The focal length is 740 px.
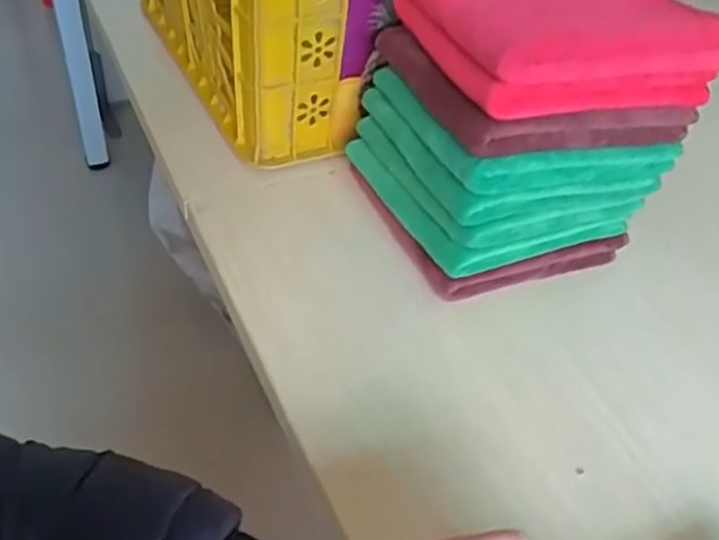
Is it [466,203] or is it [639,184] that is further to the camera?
[639,184]

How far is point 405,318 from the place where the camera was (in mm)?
638

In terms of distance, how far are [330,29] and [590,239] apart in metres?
0.280

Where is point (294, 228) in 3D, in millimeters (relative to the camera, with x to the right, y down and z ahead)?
(-60, -38, 667)

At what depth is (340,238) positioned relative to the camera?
66.2 cm

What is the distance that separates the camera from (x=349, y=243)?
65.7 cm

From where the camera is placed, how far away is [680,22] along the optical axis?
1.652ft

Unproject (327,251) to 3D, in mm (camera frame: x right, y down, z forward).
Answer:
(-30, -16, 656)

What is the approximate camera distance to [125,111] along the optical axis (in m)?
2.517

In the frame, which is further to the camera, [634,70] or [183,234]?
[183,234]

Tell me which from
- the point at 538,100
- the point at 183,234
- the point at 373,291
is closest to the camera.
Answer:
the point at 538,100

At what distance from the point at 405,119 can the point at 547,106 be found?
14.0cm

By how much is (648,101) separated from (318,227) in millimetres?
286

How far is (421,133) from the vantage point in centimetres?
57.4

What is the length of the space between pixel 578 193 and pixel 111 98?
7.288 ft

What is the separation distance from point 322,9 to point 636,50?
26.2 centimetres

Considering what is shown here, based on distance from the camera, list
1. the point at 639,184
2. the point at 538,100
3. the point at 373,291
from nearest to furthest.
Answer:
the point at 538,100 < the point at 639,184 < the point at 373,291

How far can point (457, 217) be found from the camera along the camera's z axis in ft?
1.703

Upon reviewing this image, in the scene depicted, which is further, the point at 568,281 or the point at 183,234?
the point at 183,234

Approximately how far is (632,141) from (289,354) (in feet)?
1.045

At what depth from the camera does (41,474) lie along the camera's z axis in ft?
1.074

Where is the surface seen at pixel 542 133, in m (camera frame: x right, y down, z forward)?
(0.119, -0.090, 0.500)

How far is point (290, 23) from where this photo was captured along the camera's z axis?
61.6 cm
